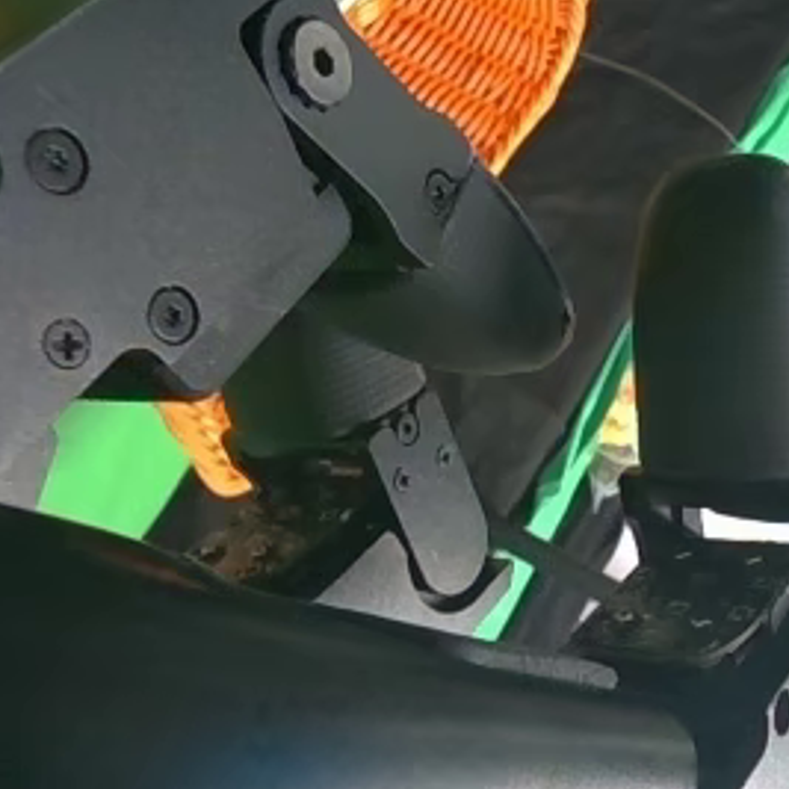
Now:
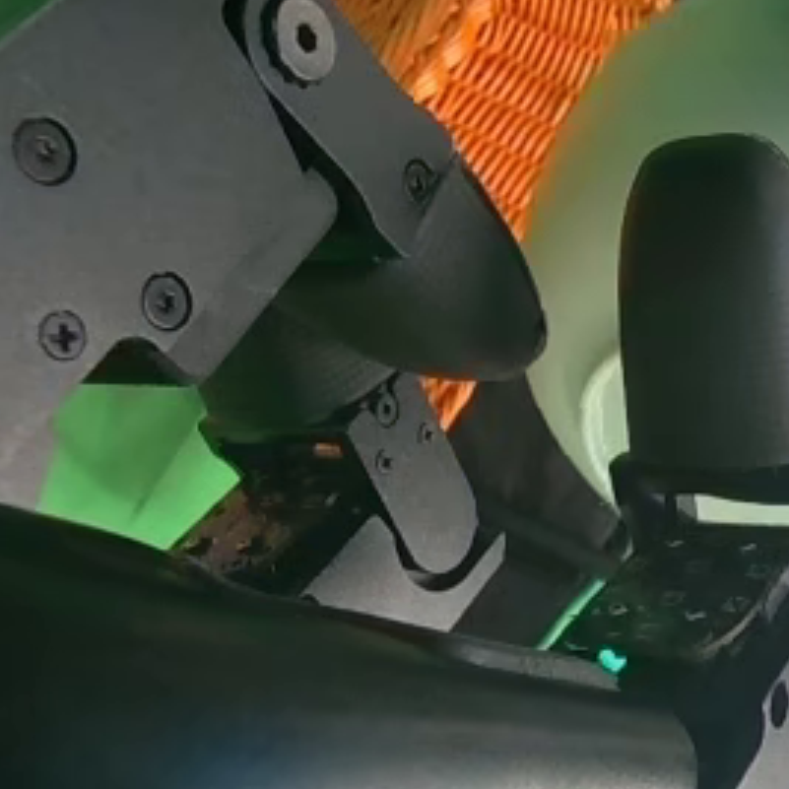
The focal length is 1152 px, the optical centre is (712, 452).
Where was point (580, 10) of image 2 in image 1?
out of view
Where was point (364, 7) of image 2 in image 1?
out of view
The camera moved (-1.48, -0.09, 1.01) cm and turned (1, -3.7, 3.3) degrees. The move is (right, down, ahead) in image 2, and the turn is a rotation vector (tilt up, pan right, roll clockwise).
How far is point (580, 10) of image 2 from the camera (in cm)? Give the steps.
In image 1: out of view, so can't triangulate
Depth by eye ≈ 54.0 cm
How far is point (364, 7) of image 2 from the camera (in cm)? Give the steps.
In image 1: out of view, so can't triangulate
Depth by eye ≈ 34.6 cm
